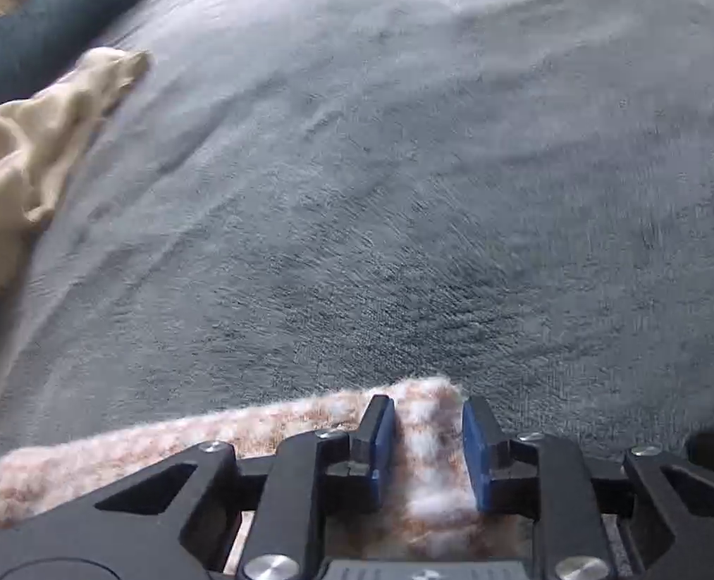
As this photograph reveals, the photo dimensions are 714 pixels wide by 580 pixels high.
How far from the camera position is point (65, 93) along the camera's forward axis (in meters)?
0.559

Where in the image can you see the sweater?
(135, 452)

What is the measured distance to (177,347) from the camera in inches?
10.82

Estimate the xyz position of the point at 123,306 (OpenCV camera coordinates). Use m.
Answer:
(-0.153, 0.010, 0.321)

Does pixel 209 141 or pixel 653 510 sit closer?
pixel 653 510

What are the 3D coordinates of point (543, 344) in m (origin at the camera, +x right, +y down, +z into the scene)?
(0.069, 0.021, 0.187)

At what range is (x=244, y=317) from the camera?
0.265 meters

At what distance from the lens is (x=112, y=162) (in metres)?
0.476

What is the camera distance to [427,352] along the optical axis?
8.17 inches

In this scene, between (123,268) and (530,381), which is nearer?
(530,381)

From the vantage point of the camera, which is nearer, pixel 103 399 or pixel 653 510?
pixel 653 510

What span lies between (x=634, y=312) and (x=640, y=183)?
0.227 feet

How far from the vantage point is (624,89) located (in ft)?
0.807

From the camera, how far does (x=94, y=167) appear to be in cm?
49.3

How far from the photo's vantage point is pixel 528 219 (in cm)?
22.4

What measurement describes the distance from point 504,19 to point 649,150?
17.9 centimetres

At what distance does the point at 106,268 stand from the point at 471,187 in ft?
0.887

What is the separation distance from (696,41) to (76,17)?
122.3 centimetres
